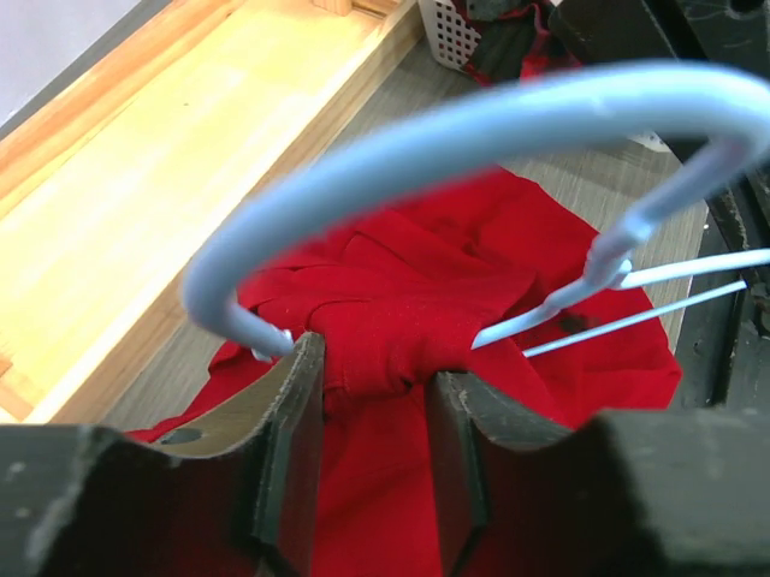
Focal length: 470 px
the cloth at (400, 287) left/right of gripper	right
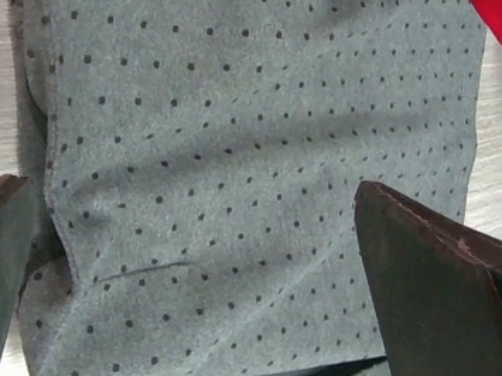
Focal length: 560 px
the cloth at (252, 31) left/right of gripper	right
